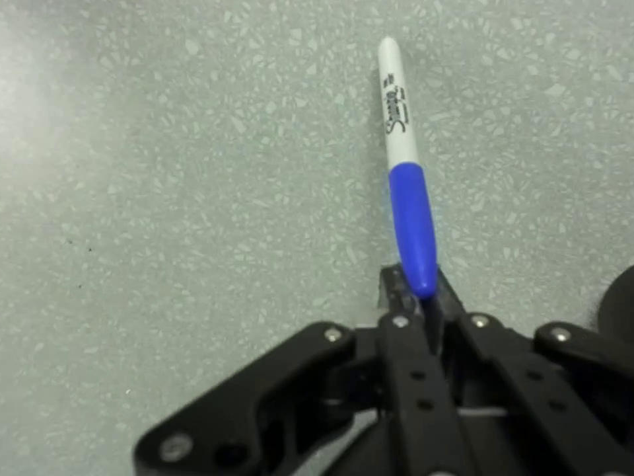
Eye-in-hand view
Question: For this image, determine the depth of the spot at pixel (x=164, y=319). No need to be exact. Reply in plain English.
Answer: Close to 298 millimeters.

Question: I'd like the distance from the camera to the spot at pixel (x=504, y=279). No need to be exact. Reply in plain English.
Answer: 259 millimeters from the camera.

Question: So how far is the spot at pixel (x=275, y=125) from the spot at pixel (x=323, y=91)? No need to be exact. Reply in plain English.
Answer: My estimate is 30 millimeters.

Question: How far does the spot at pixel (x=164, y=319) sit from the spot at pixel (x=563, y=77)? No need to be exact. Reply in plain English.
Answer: About 253 millimeters, straight-line.

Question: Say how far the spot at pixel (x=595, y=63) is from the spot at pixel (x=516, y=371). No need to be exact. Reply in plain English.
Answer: It's about 184 millimeters.

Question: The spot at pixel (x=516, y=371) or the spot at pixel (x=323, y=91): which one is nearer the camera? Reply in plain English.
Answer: The closer one is the spot at pixel (x=516, y=371).

